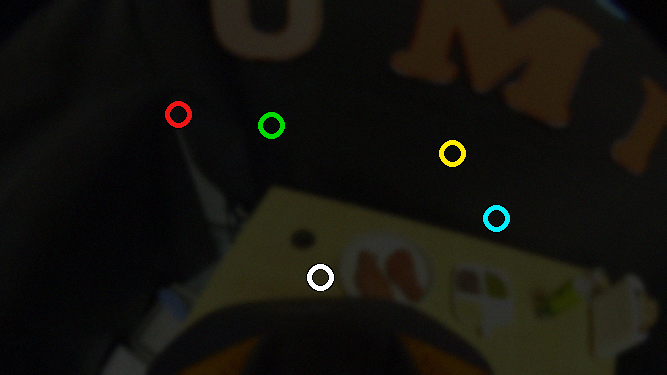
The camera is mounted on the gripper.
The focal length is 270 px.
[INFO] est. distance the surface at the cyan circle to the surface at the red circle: 0.96 m
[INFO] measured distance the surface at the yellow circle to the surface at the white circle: 0.40 m
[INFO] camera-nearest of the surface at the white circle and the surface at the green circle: the surface at the white circle
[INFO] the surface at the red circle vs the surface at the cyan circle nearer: the surface at the cyan circle
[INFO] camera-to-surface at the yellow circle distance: 0.52 m
